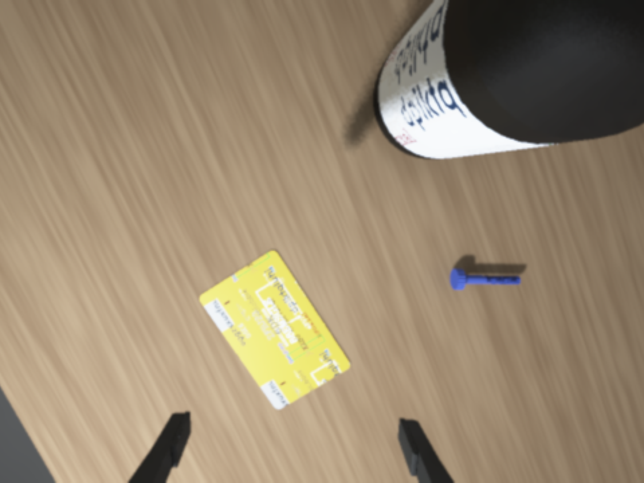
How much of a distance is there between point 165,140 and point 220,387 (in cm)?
15.0

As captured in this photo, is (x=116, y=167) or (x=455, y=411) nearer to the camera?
(x=116, y=167)

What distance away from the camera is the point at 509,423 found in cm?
26.2

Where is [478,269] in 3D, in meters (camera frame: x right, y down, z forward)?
(0.090, 0.016, 0.244)

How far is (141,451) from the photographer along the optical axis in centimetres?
24.5

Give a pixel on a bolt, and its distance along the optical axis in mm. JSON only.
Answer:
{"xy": [479, 279], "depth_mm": 236}

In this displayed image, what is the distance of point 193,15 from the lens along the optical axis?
209 millimetres

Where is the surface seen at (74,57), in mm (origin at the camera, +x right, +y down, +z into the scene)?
(-134, -100, 206)

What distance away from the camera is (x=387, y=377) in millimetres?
250

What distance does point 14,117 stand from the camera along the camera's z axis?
208 millimetres

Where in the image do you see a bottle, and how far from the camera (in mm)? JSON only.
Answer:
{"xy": [537, 71], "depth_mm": 102}

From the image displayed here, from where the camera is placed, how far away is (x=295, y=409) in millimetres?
249

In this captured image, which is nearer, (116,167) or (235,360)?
(116,167)

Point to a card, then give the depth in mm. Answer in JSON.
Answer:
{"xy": [275, 330], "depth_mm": 239}

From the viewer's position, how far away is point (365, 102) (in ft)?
0.734

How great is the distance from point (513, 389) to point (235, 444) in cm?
17.5

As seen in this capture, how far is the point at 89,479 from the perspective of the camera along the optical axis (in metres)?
0.245

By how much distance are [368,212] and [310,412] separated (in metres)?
0.128

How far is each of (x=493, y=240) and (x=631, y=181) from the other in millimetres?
82
